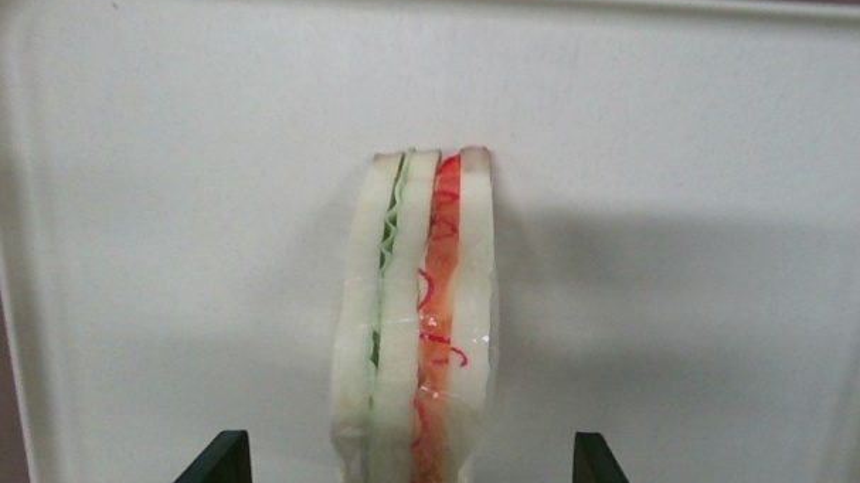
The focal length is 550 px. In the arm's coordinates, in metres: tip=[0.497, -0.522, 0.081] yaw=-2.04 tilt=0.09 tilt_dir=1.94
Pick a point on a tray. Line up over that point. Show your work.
Tray: at (700, 153)
Going straight down, the gripper lands at: (416, 439)
Gap right in the picture: about 0.104 m
Gap up in the picture: about 0.080 m
Picture right, in the arm's axes = (cos(yaw), sin(yaw)) = (cos(-2.04), sin(-2.04)) = (-0.452, -0.892)
Picture up, in the arm's axes = (-sin(yaw), cos(yaw)) = (0.892, -0.452)
Move = gap right * picture right + gap up * picture up = 0.104 * (-0.452, -0.892) + 0.080 * (0.892, -0.452) = (0.024, -0.129) m
New position = tip + move = (0.497, -0.522) + (0.024, -0.129) = (0.521, -0.651) m
Distance to move = sqrt(0.024^2 + (-0.129)^2) = 0.131 m
Lined up already (within 0.02 m)? 0.131 >= 0.02, so no
